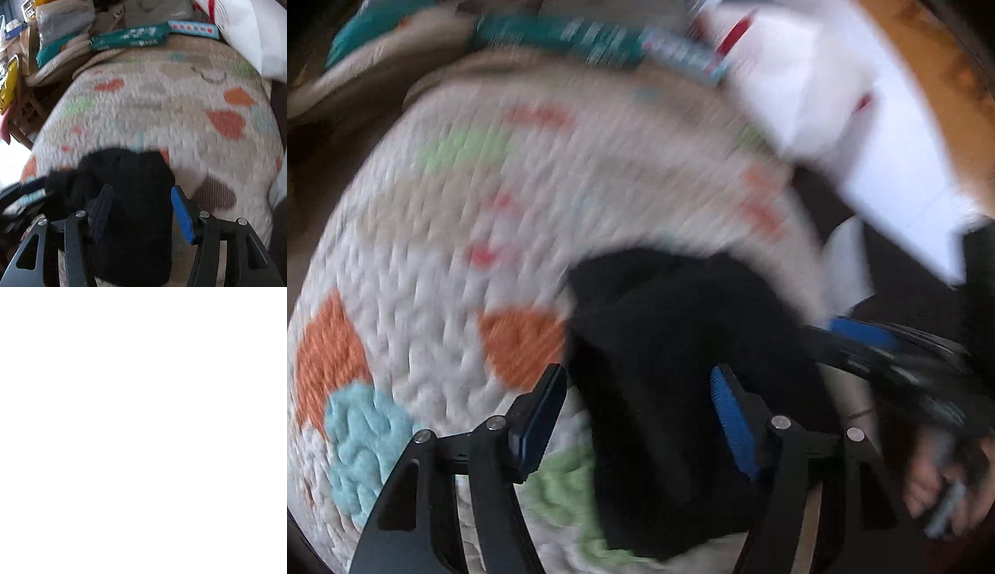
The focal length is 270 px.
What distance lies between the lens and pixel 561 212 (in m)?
0.207

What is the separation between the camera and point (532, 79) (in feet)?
1.039

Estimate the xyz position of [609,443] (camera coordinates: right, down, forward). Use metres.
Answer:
(-0.015, 0.080, 0.131)

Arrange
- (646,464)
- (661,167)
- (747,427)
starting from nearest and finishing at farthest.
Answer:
(747,427), (646,464), (661,167)

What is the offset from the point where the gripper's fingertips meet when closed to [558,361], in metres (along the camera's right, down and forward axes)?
(-0.046, 0.003, 0.020)

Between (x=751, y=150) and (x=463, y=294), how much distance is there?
62.0 cm

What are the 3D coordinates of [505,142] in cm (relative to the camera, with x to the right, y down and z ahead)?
(-13.0, -15.2, 21.5)

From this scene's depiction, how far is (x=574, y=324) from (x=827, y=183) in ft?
1.906

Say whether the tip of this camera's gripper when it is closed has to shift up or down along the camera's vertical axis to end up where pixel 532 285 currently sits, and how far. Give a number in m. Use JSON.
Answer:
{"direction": "up", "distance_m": 0.042}

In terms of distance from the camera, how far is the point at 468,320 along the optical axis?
133 mm

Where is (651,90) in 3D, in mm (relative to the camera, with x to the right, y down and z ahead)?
(28, -403, 418)

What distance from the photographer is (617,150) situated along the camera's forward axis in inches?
11.10

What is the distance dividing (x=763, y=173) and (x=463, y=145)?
49.1 cm

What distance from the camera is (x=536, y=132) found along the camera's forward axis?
241 mm

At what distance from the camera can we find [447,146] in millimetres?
183

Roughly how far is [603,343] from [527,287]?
62mm

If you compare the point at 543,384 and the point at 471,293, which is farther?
the point at 471,293

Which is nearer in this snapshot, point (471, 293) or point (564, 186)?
point (471, 293)

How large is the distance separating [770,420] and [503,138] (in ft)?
0.997

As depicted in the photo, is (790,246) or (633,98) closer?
(790,246)

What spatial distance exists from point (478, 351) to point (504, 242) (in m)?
0.078

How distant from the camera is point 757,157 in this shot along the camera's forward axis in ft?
1.621

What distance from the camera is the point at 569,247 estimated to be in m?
0.195

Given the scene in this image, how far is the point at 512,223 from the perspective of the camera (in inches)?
7.03

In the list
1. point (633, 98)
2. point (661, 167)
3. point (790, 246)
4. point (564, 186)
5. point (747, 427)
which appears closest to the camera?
point (747, 427)

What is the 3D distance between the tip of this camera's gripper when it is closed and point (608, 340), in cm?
2.4

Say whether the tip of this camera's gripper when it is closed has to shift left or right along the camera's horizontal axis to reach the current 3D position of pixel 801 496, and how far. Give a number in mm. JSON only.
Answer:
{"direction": "right", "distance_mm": 38}
